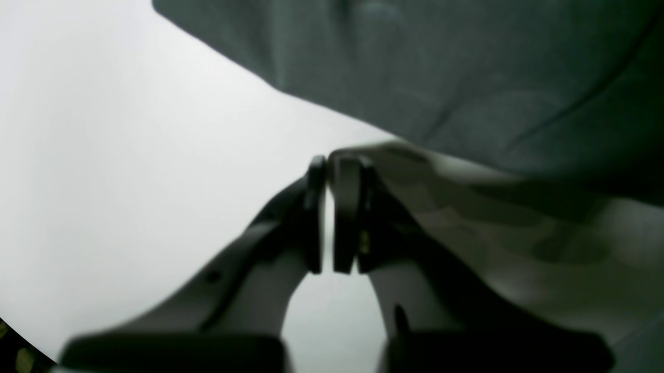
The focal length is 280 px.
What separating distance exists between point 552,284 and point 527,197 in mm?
55

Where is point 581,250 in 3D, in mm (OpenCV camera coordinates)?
(115, 29, 131)

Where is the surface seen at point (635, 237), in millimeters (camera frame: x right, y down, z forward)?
(132, 21, 122)

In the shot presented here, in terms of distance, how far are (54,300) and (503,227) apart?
34.2 cm

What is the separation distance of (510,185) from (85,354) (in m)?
0.142

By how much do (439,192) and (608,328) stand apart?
0.407 ft

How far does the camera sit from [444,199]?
0.130 m

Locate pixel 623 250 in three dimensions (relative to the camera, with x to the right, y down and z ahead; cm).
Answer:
(13.1, 2.8, 12.7)

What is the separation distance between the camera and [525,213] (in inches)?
5.02

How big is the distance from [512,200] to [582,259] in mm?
49

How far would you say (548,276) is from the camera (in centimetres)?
14.1

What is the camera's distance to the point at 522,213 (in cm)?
12.8

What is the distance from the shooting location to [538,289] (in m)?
0.146

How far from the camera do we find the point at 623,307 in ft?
0.462

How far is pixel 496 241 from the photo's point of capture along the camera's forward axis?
13.8 cm

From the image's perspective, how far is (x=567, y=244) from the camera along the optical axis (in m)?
0.131

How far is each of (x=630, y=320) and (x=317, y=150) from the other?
0.184 metres

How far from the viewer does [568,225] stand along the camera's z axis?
126mm
